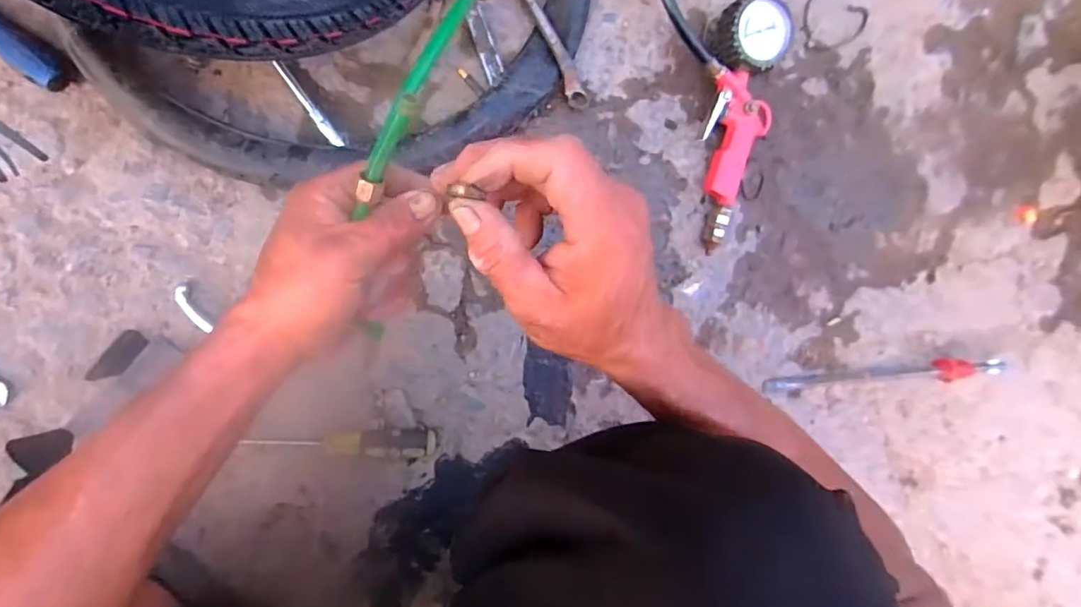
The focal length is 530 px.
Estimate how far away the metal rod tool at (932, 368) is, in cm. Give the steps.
Opposite edges: (763, 383), (1005, 365)
Actual size across the line of sight ≈ 26.7 cm
Size in pixels = √((1005 - 763)² + (383 - 365)²) = 243 px
Depth = focal length · actual size / size in pixels = 530 · 26.7 / 243 = 58.2 cm
